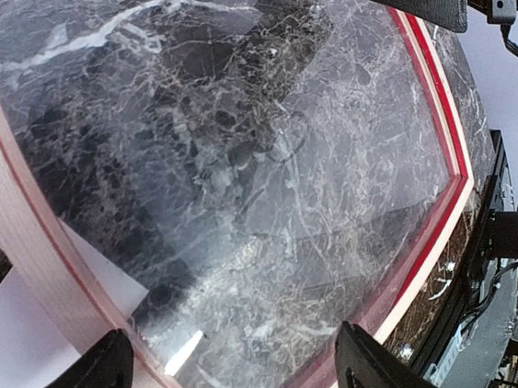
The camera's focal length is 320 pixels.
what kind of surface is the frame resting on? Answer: on a dark marbled surface
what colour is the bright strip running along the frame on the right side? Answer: the bright strip on the right is red.
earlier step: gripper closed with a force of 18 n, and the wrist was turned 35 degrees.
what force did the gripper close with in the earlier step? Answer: it closed with a force of 18 n.
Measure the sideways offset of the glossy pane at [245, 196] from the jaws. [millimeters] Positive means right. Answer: 5
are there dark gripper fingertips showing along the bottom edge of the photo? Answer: yes, two dark fingertips poke in at the bottom.
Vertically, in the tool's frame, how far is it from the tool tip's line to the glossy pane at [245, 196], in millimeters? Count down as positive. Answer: -19
